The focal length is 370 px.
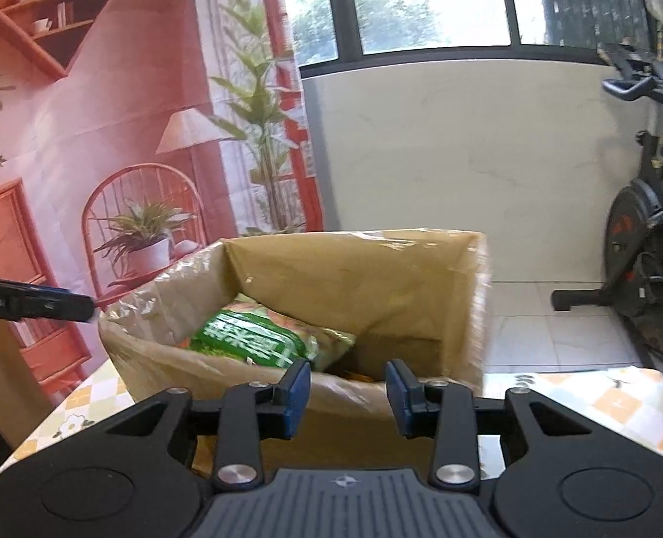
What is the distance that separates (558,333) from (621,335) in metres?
0.271

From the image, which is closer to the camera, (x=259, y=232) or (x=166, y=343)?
(x=166, y=343)

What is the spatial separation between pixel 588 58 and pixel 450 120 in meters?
0.708

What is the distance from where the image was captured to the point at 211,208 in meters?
1.188

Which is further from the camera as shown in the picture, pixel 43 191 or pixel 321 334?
pixel 43 191

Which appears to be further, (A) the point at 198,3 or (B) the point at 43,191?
(A) the point at 198,3

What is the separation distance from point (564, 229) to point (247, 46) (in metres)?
1.466

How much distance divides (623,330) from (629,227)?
1.336 feet

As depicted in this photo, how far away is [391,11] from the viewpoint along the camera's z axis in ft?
4.479

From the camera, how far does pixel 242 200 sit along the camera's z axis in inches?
49.98

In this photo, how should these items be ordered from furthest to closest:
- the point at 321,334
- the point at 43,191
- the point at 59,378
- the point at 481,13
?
the point at 481,13 > the point at 59,378 > the point at 43,191 > the point at 321,334

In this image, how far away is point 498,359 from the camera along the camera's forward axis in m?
1.190

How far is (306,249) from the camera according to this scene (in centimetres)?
38.9

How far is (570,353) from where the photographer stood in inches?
43.15

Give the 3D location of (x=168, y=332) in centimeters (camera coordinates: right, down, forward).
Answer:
(-16.2, 6.3, 34.1)

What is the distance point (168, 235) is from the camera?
3.619ft

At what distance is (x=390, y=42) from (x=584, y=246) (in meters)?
1.256

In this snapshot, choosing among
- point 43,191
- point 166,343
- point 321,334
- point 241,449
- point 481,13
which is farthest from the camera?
point 481,13

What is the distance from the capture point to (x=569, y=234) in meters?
1.379

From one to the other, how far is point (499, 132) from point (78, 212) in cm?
151.6

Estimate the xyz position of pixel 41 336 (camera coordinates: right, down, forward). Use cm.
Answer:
(-86.1, 19.1, 83.7)

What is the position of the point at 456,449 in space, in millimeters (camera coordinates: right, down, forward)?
(24, 35, 62)

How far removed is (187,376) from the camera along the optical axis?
0.719 ft
